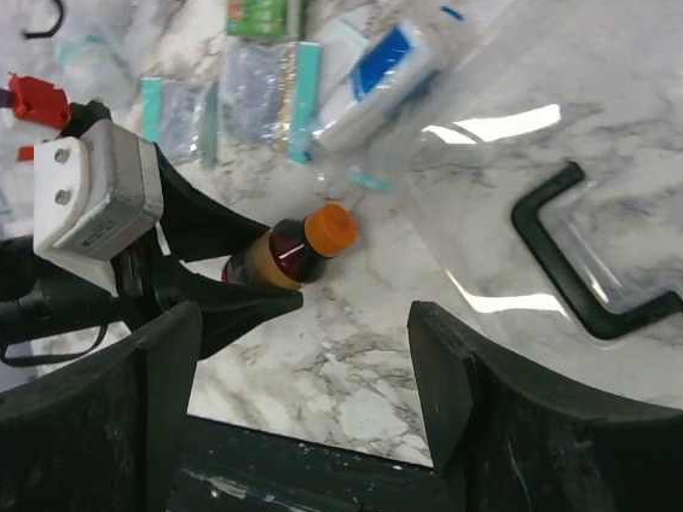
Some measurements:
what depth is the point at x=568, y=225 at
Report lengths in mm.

244

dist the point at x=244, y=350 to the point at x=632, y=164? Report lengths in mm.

319

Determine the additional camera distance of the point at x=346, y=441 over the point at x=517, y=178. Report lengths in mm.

111

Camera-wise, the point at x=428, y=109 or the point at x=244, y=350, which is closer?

point at x=428, y=109

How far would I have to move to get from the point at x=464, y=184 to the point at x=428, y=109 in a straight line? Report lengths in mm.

48

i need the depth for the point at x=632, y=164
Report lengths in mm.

223

